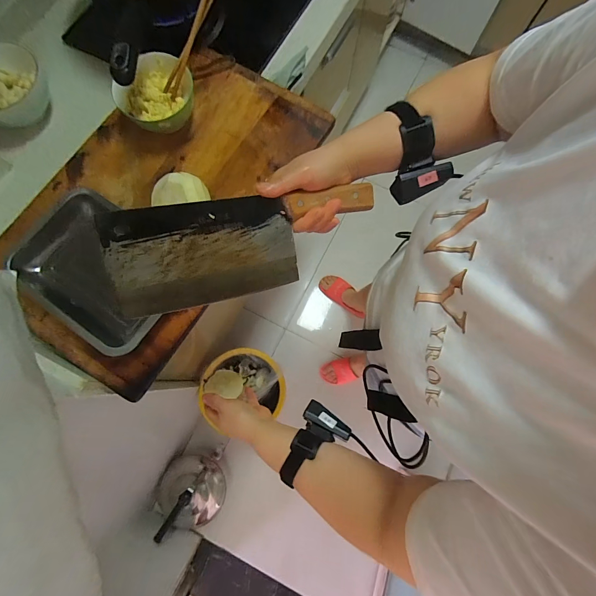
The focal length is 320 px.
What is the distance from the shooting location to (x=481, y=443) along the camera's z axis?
0.22 meters

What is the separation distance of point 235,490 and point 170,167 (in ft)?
4.19

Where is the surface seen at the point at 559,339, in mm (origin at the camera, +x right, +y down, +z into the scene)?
(153, 24, 188)

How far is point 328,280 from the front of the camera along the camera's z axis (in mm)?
1421

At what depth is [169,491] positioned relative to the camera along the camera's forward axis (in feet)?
3.67

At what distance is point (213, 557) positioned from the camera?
117.6 cm

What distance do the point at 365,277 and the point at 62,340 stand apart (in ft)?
4.02

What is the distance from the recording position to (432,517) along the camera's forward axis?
0.849 feet

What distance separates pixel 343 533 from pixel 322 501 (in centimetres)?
3.7

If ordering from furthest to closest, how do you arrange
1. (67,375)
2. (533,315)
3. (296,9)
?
(296,9), (67,375), (533,315)

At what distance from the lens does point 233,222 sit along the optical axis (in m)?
0.33

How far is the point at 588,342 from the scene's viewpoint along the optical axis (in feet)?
0.57

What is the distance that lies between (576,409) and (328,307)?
1.24 meters

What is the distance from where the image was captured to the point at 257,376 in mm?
1150

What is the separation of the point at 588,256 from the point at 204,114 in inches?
24.88

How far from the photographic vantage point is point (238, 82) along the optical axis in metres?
0.63

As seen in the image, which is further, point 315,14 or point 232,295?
point 315,14

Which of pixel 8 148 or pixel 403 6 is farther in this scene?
pixel 403 6

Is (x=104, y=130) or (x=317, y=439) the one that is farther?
(x=104, y=130)

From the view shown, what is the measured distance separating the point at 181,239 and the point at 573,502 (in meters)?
0.33

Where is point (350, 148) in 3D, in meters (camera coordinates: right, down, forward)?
(0.058, -0.165, 0.356)

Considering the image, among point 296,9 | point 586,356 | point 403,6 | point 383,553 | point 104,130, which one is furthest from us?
point 403,6

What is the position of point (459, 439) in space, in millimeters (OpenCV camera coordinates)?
(117, 102, 233)
